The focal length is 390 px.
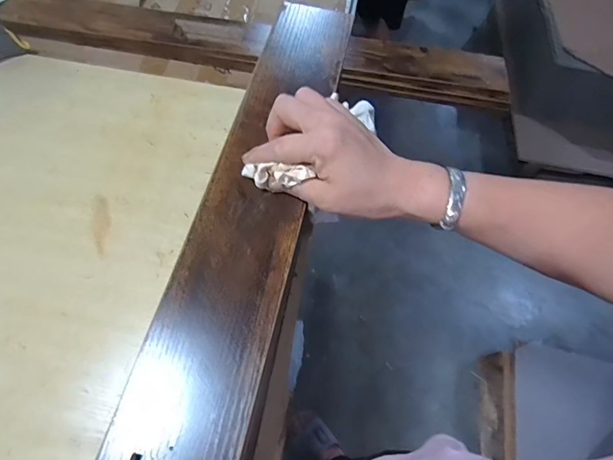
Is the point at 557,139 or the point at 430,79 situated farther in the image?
the point at 557,139

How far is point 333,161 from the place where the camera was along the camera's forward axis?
29.4cm

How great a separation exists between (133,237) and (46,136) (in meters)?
0.229

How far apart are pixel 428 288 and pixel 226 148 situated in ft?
3.782

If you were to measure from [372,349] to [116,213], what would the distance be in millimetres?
1004

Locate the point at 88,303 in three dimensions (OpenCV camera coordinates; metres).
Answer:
(-0.272, 0.092, 0.474)

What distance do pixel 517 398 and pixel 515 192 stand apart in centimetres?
112.8

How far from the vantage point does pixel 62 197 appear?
534 millimetres

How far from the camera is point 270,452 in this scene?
42.7 cm

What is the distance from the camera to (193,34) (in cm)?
71.6

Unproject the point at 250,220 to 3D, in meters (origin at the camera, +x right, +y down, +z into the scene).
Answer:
(-0.046, -0.008, 0.321)

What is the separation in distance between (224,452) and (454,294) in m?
1.236

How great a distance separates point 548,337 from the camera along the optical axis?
1.301 m

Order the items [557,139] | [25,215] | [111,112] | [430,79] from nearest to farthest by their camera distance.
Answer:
1. [25,215]
2. [111,112]
3. [430,79]
4. [557,139]

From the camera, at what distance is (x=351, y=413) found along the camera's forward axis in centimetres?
122.0

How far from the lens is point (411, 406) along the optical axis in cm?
124.7

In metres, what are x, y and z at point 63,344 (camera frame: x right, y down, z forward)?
(-0.290, 0.136, 0.449)

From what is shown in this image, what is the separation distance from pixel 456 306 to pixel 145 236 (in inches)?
44.02

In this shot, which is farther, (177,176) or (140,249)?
(177,176)

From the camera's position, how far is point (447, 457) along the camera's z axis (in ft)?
1.404

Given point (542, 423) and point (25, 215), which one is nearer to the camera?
point (25, 215)

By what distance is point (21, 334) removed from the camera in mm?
446

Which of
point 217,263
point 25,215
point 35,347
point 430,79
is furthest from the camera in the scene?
point 430,79
